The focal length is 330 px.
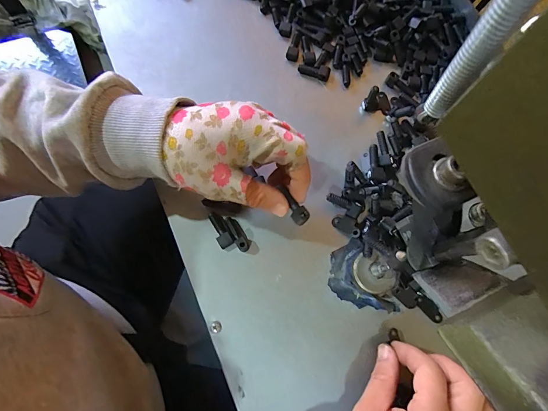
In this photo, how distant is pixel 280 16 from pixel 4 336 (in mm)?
393

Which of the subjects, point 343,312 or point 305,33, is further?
point 305,33

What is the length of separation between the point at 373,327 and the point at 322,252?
80 mm

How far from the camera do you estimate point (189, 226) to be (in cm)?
31.9

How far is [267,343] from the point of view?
0.944 feet

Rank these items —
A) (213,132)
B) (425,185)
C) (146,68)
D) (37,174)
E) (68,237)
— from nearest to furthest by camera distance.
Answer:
(425,185) → (213,132) → (37,174) → (146,68) → (68,237)

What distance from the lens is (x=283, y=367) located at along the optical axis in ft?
0.924

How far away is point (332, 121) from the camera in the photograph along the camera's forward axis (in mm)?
355

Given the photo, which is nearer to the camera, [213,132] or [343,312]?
[213,132]

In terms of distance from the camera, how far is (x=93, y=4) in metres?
0.396

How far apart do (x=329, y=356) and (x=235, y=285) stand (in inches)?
4.08

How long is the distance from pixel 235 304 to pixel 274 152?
149 mm

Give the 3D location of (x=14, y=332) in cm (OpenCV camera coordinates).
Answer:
(-17.2, 8.5, 23.0)

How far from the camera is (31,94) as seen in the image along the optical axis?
0.252 m

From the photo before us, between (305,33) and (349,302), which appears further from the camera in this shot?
(305,33)

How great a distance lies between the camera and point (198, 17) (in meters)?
0.390

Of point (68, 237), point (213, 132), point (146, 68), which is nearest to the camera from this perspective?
point (213, 132)

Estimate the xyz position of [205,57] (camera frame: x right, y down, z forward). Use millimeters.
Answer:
(-77, -167, 375)

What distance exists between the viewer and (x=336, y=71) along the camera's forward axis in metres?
0.367

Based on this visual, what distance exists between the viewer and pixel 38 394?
230 mm

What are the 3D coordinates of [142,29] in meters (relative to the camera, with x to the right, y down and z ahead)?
(-0.149, -0.201, 0.385)

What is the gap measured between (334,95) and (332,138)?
0.054m

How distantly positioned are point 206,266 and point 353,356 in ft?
0.504
